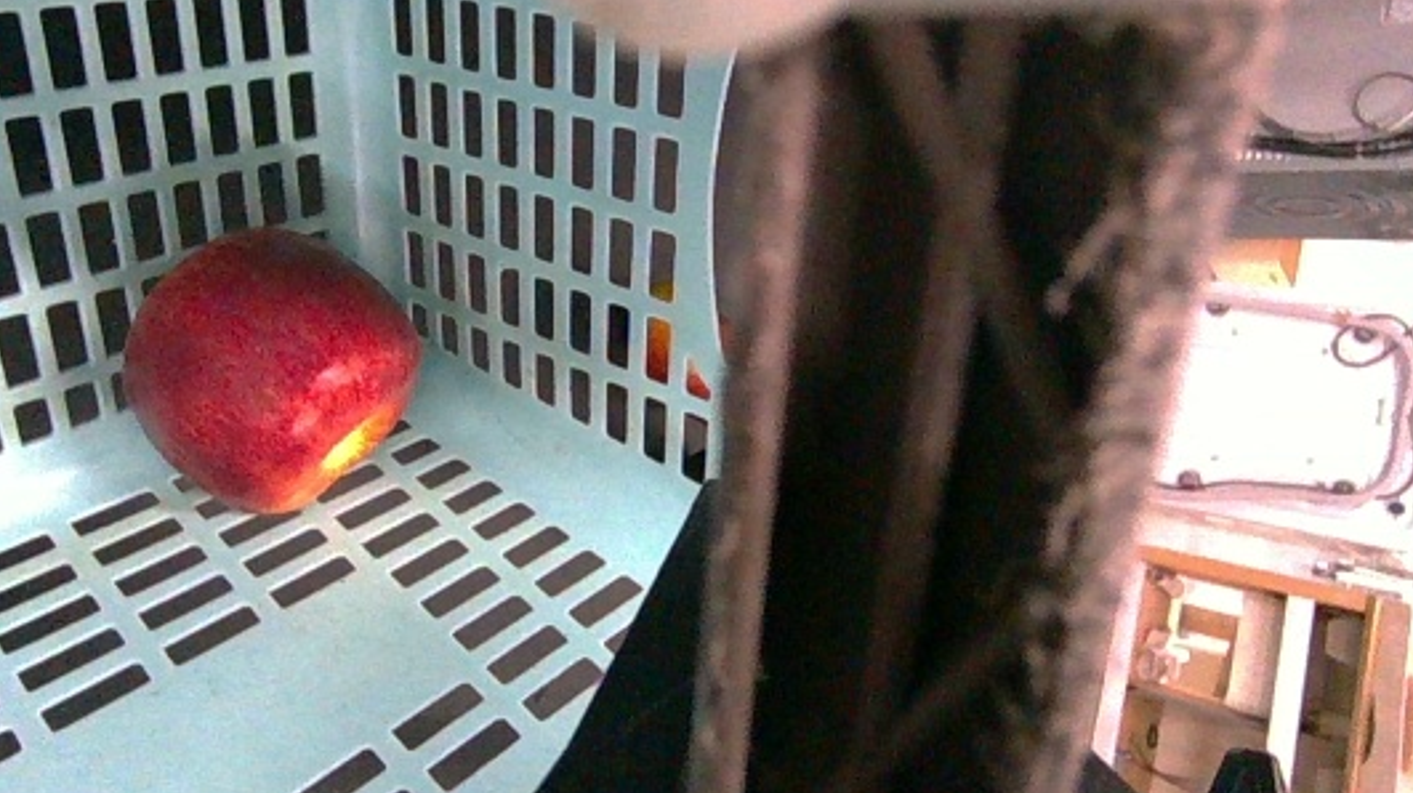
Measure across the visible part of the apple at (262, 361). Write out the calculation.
Physical size ≈ 7.0 cm
Opposite edges: (173, 271), (361, 460)
Size in the image = sqrt((361 - 173)^2 + (460 - 271)^2) = 267 px
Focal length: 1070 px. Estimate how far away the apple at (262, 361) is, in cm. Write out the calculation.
Depth = focal length * physical size / size in the image = 1070 * 7.0 / 267 = 28.1 cm
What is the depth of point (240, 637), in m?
0.269
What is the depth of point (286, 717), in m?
0.248
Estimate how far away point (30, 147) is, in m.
0.276
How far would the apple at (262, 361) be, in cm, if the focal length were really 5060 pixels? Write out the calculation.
Depth = focal length * physical size / size in the image = 5060 * 7.0 / 267 = 132.7 cm
